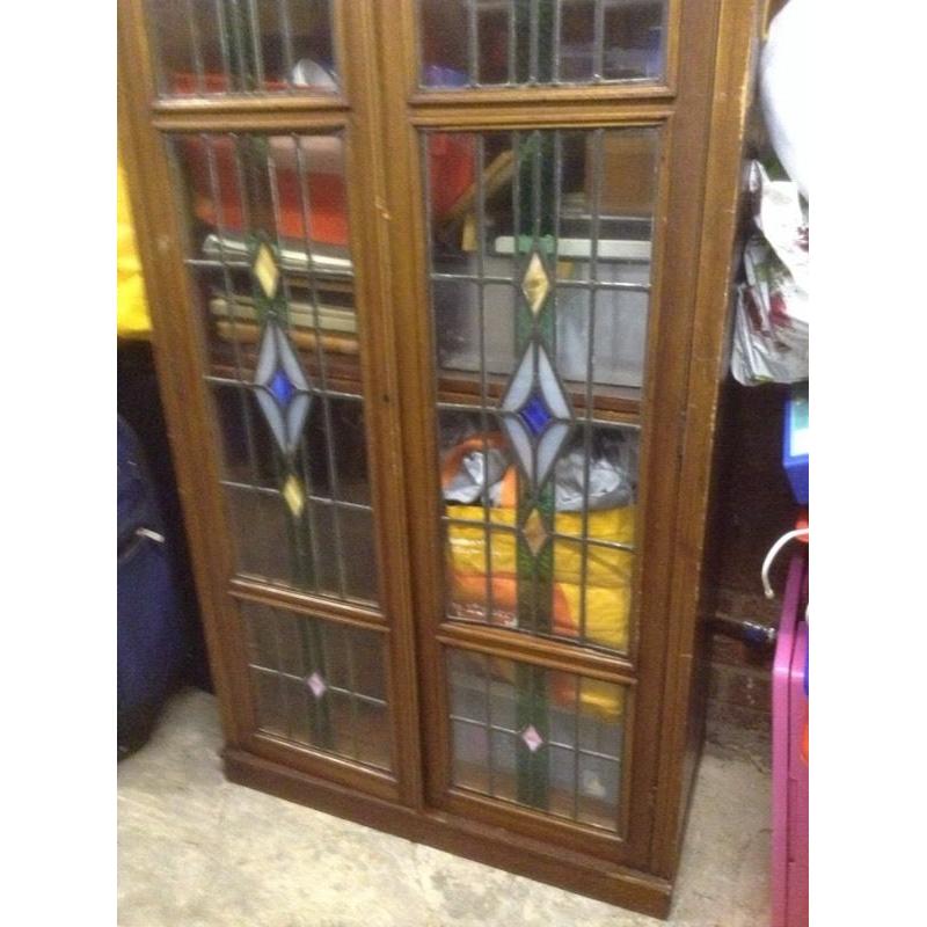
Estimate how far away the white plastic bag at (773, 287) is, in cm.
107.6
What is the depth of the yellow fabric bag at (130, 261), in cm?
128.9
